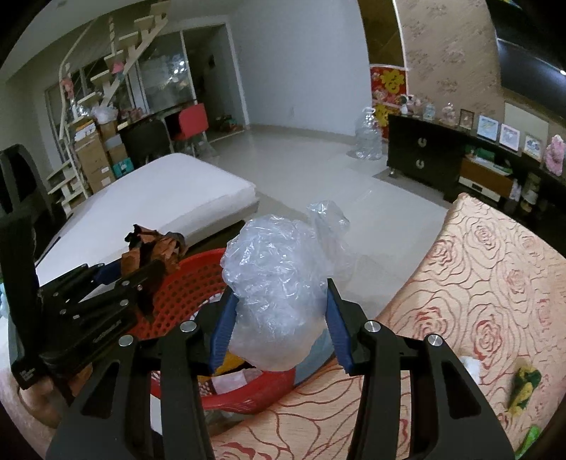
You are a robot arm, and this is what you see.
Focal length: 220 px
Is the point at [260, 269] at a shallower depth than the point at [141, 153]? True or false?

true

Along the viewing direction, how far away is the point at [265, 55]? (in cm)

218.4 cm

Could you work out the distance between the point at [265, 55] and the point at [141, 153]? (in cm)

200.2 cm

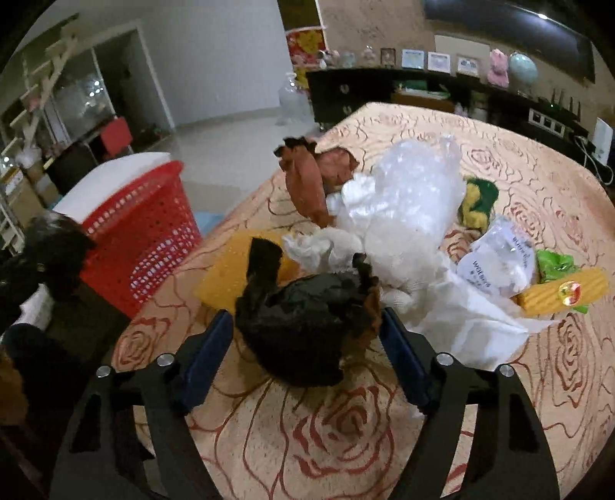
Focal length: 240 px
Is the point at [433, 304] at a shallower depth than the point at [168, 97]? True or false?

true

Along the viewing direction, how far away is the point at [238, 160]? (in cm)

138.8 cm

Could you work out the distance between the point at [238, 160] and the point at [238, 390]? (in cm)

147.8 cm

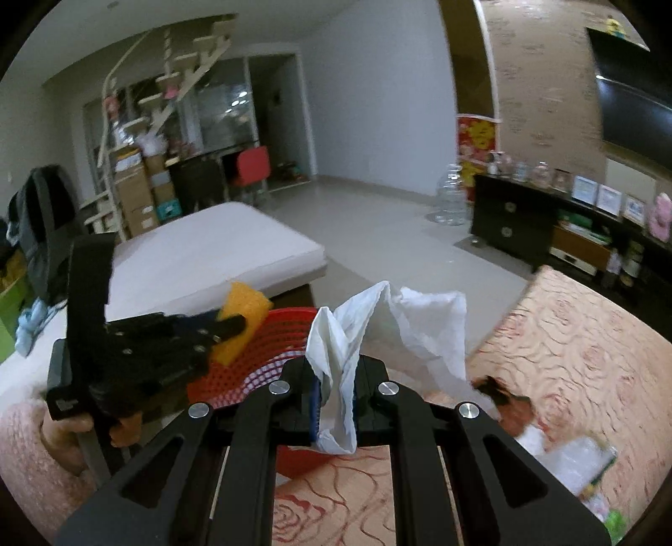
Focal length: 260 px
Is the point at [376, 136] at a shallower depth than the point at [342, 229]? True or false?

false

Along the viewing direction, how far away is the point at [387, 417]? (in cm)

7.2 cm

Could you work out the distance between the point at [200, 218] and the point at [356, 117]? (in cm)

225.5 cm

